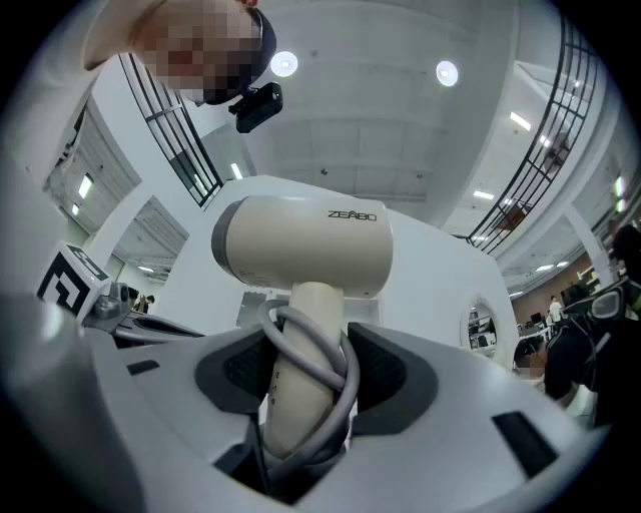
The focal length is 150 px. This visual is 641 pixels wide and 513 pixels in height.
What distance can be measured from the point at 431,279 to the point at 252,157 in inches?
192.85

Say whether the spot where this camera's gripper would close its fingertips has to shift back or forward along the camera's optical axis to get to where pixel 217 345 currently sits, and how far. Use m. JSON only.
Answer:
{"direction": "back", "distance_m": 0.045}

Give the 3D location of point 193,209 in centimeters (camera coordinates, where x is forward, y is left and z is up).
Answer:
(196.4, 202.8, 69.9)

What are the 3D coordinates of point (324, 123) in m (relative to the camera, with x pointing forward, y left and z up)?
(3.302, -0.109, 3.464)

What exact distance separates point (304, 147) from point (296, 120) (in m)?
0.79

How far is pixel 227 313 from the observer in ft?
3.70

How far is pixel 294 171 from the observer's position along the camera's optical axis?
14.667 ft

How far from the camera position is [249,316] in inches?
36.36

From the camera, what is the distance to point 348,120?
10.403ft

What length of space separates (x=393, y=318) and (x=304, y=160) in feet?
15.31

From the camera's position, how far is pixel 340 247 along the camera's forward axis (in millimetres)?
92

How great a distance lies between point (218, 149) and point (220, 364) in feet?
16.25

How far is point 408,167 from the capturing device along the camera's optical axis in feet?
12.53

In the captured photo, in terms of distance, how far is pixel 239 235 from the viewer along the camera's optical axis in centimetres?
9.8

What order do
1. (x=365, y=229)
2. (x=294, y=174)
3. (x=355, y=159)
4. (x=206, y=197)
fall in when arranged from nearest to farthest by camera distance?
(x=365, y=229) < (x=206, y=197) < (x=355, y=159) < (x=294, y=174)

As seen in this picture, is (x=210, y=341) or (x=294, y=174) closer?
(x=210, y=341)

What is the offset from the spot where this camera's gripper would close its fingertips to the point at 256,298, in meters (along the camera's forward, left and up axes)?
(0.882, 0.434, -0.260)

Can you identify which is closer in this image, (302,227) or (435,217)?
(302,227)

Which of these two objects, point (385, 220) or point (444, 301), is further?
point (444, 301)

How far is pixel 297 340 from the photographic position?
0.08 meters

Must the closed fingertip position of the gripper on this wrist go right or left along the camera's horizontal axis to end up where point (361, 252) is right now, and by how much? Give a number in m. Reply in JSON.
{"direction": "right", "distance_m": 0.032}

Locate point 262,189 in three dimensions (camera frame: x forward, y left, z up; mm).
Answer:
(2180, 892, 995)

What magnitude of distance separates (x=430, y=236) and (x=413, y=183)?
3.90 meters

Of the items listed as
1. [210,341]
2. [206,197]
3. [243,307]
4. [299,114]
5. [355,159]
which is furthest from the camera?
[355,159]

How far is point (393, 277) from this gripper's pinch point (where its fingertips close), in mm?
1300

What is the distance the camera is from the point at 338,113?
120.47 inches

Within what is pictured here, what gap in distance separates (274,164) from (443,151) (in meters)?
5.07
